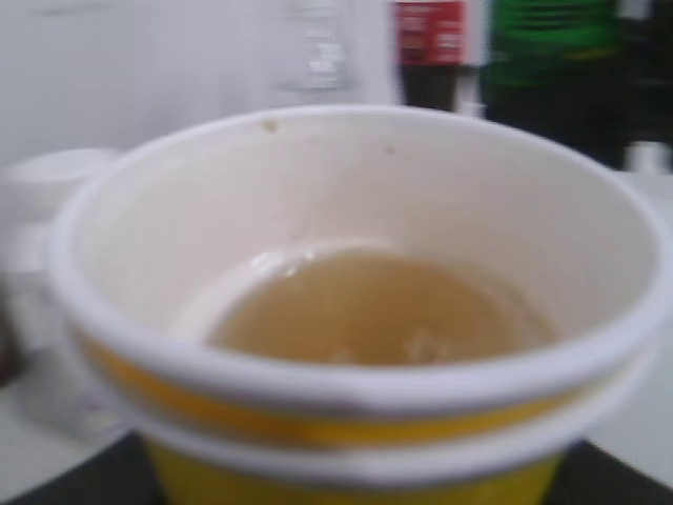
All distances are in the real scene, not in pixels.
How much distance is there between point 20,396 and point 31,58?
0.20m

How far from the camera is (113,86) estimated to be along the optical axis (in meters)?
0.36

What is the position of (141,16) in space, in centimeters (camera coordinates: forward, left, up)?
(35.1, 13.1, 14.7)

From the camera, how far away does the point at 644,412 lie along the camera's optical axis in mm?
228

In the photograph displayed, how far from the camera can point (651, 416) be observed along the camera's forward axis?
227mm

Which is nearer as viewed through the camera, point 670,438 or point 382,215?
point 382,215

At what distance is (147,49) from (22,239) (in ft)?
0.69

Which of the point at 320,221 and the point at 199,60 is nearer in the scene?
the point at 320,221

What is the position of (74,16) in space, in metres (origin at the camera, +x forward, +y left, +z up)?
(0.329, 0.166, 0.138)

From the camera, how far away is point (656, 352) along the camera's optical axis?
0.26 meters

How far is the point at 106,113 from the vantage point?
36.0 centimetres

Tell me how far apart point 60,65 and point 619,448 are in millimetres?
372

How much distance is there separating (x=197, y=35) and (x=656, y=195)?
386mm

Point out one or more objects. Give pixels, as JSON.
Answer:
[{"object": "yellow cup", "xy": [347, 421]}]

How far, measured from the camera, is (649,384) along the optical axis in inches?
9.56

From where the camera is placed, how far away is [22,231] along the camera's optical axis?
196 mm

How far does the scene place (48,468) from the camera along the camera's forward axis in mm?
218
